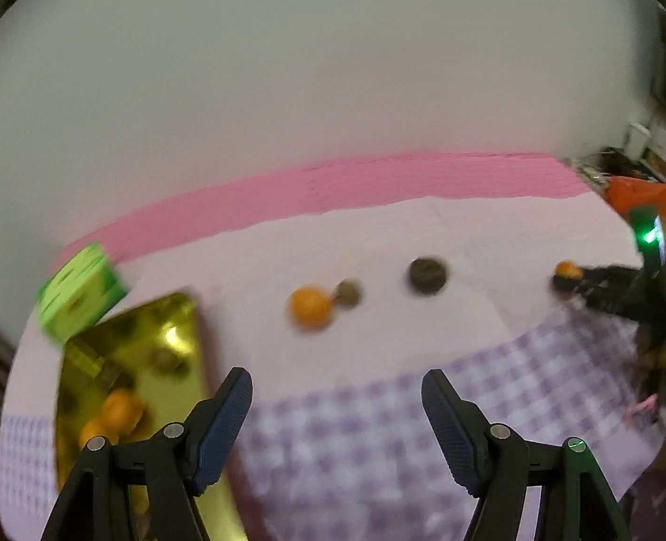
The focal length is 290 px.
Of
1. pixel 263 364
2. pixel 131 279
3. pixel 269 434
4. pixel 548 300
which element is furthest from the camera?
pixel 131 279

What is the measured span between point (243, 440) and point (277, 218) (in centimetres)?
28.4

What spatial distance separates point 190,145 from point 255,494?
48.7 centimetres

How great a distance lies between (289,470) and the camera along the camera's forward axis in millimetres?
174

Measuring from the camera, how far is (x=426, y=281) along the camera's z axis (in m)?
0.274

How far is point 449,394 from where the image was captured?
86 millimetres

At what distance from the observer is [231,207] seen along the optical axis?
1.376 feet

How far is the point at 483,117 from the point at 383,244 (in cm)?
40.1

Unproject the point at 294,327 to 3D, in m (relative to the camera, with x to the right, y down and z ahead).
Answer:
(-0.036, 0.053, 0.266)

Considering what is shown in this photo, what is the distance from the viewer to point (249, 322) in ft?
0.891

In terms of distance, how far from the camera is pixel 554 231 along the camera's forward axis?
356 mm

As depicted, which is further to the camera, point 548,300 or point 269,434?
point 548,300

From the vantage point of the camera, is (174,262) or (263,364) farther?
(174,262)

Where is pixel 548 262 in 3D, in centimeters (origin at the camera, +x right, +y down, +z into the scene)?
(28.8, -1.8, 31.1)

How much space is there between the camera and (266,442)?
0.190m

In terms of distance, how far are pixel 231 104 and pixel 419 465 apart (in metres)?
0.513

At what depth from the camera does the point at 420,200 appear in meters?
0.403

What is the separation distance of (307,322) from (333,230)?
14.6 centimetres

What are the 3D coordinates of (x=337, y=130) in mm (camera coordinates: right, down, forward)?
(6, -244, 461)

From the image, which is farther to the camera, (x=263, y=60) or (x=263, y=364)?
(x=263, y=60)

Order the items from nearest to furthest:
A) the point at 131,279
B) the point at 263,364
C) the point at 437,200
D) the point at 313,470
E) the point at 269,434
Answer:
the point at 313,470 < the point at 269,434 < the point at 263,364 < the point at 131,279 < the point at 437,200

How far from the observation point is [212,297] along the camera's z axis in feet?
0.978

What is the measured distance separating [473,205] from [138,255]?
1.672 ft
